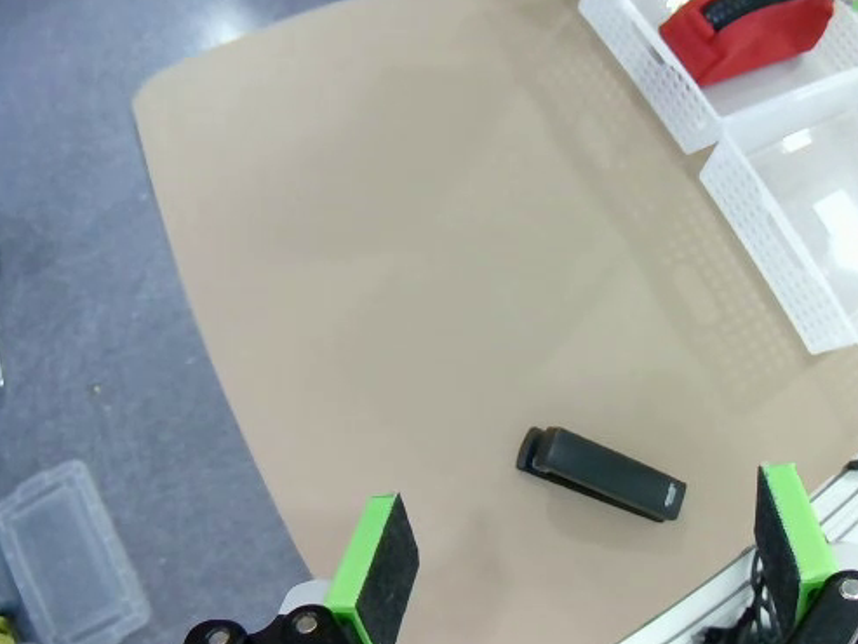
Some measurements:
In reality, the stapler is 34 mm wide.
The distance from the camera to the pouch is 520 mm.
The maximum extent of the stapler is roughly 122 mm.
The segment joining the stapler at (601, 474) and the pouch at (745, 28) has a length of 419 mm.
